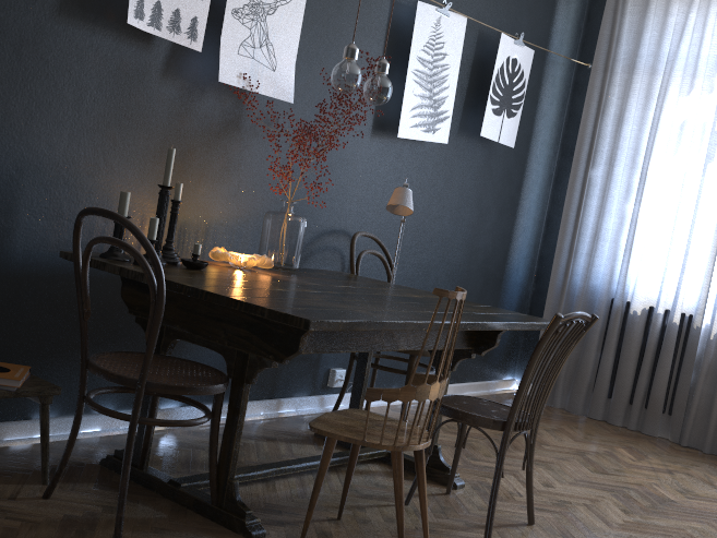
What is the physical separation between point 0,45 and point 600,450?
3603 millimetres

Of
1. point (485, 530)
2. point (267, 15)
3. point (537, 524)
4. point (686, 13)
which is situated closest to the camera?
point (485, 530)

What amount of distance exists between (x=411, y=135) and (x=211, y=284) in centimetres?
212

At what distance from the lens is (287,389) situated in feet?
15.1

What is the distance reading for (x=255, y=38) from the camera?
3.87 metres

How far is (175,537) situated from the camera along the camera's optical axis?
2.80m

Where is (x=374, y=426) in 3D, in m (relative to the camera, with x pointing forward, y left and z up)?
(3.05, -0.05, -0.49)

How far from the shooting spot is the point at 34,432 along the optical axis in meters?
3.42

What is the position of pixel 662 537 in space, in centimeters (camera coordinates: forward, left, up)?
(378, -115, -102)

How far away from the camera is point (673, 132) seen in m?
5.80

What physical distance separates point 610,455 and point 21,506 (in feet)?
10.6

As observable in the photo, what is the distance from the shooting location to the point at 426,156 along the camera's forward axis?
204 inches

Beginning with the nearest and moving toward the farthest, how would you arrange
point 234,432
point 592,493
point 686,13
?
point 234,432
point 592,493
point 686,13

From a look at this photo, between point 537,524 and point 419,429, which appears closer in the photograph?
point 419,429

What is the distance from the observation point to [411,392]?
2836mm

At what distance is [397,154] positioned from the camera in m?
4.97

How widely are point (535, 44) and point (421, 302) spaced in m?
2.79

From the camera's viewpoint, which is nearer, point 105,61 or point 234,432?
point 234,432

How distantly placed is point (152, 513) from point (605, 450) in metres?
2.94

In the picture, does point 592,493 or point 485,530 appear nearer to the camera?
point 485,530

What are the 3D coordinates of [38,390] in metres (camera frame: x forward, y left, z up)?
(2.95, 1.00, -0.38)

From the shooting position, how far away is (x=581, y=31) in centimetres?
635

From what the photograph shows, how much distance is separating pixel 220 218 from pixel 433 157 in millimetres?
1608
